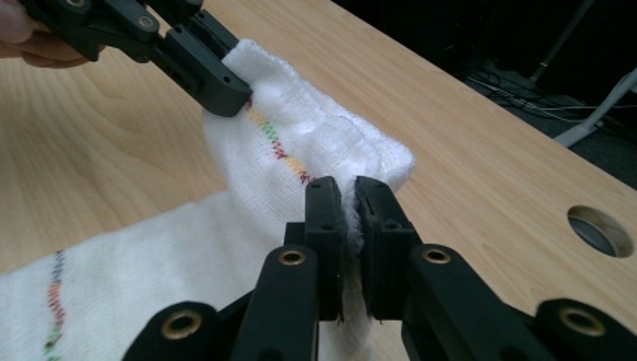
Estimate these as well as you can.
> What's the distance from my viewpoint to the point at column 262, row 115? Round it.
0.14 m, roughly.
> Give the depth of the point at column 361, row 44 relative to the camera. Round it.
That's 0.43 m.
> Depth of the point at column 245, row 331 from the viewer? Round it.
0.05 m.
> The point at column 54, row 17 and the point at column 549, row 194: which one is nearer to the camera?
It looks like the point at column 54, row 17 is nearer.
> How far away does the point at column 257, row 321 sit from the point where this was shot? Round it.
The camera is 0.05 m from the point at column 257, row 321.
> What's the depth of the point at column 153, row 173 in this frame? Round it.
Its depth is about 0.24 m.
